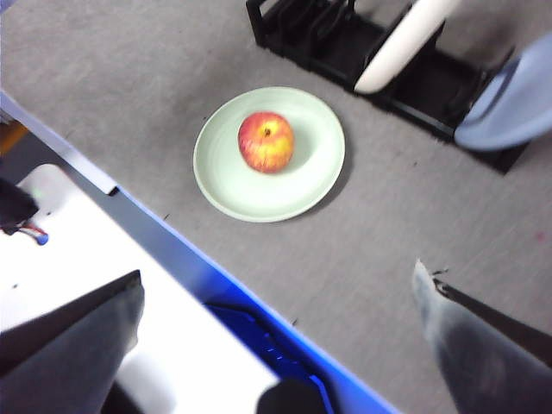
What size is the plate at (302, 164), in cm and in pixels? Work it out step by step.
True size ≈ 19.8 cm
Edge pixels: (193, 154), (344, 154)
Size in pixels = 344 - 193 = 151 px
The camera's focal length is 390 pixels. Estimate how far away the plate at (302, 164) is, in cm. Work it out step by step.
Distance = focal length · true size / size in pixels = 390 · 19.8 / 151 = 51.1 cm
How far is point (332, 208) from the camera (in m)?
0.489
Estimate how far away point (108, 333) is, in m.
0.105
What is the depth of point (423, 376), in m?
0.405
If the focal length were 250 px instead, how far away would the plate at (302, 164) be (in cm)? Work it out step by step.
Distance = focal length · true size / size in pixels = 250 · 19.8 / 151 = 32.8 cm
